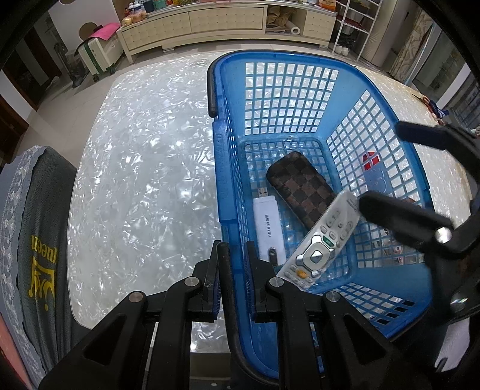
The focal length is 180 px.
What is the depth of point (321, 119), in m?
0.221
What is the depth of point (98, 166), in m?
0.252
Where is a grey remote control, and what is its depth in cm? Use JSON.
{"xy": [332, 230], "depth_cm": 17.7}
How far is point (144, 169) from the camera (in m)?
0.247
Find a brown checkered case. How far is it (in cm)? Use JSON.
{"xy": [300, 186], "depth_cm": 21.1}
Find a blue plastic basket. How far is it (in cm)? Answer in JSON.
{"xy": [274, 104], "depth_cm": 20.1}
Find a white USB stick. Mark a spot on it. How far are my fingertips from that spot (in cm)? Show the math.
Where the fingertips would meet: pixel (235, 246), depth ≈ 13.1 cm
White USB stick: pixel (269, 232), depth ≈ 20.0 cm
Ahead = object depth − fingertip depth = 20.0 − 13.1 = 6.9 cm
Right of the fingertips ≈ 3.7 cm
Down from the fingertips ≈ 0.2 cm
Straight-line distance = √(ahead² + right² + down²) = √(6.9² + 3.7² + 0.2²) = 7.8 cm
